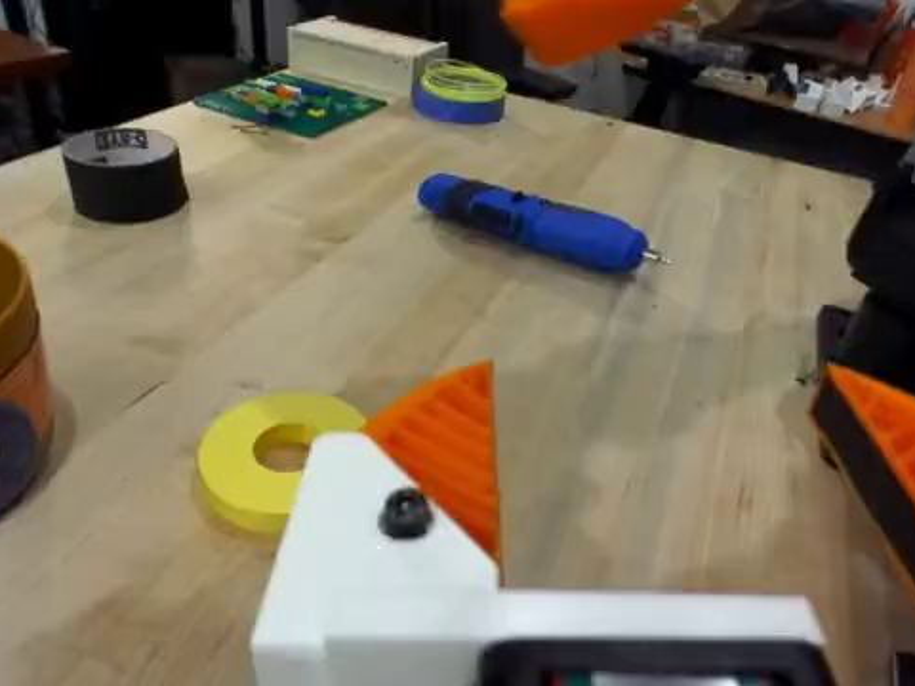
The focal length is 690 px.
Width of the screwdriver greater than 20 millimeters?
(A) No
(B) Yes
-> (B)
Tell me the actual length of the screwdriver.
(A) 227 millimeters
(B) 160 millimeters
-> (A)
